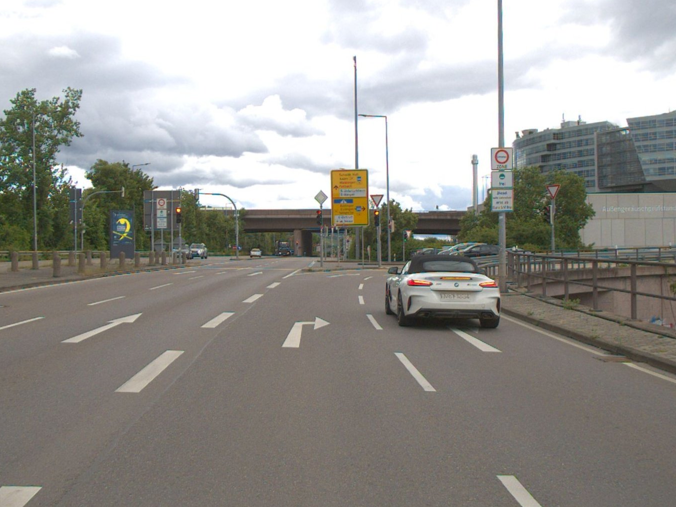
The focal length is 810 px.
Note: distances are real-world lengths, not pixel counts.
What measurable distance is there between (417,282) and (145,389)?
7352mm

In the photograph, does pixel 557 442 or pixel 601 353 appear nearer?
pixel 557 442

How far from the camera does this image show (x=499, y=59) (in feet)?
73.6

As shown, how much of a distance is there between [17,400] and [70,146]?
211ft

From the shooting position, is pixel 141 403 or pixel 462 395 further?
pixel 462 395

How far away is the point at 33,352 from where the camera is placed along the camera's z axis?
35.1ft

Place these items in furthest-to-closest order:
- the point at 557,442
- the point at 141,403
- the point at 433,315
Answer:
the point at 433,315
the point at 141,403
the point at 557,442

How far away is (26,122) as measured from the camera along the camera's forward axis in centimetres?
6604

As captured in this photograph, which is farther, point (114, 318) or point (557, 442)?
point (114, 318)

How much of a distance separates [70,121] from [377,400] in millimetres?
64329

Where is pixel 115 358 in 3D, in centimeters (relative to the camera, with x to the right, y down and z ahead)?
(-285, 128, 1026)

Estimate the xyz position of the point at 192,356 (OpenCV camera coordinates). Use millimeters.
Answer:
(-1917, 1290, 10580)

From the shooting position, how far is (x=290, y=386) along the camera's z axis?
868 centimetres

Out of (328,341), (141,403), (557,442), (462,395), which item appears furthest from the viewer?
(328,341)

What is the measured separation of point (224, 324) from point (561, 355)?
6.10m

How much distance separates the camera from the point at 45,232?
2623 inches

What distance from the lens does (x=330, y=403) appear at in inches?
307

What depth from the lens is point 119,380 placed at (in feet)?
28.3

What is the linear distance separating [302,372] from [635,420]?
12.3 ft

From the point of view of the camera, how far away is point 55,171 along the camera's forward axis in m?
71.0

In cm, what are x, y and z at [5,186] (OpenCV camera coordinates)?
(-2590, -497, 6171)

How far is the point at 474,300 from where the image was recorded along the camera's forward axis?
46.8ft

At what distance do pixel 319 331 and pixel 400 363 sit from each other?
3740 millimetres
